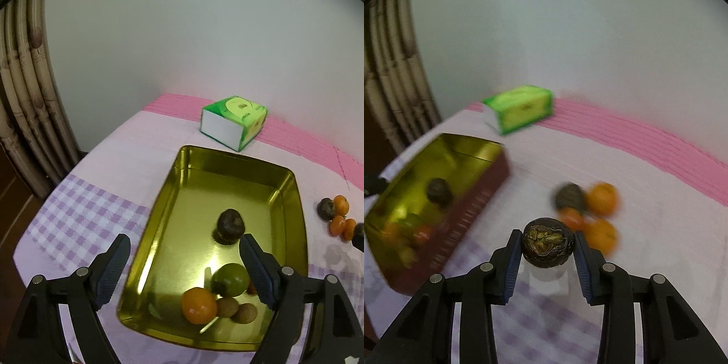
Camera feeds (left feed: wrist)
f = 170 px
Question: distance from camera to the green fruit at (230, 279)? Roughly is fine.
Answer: 14 centimeters.

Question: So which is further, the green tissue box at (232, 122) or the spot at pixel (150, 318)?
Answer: The green tissue box at (232, 122).

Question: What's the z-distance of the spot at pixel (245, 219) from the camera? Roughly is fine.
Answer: 22 centimeters.

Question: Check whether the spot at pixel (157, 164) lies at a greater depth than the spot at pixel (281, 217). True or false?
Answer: True.

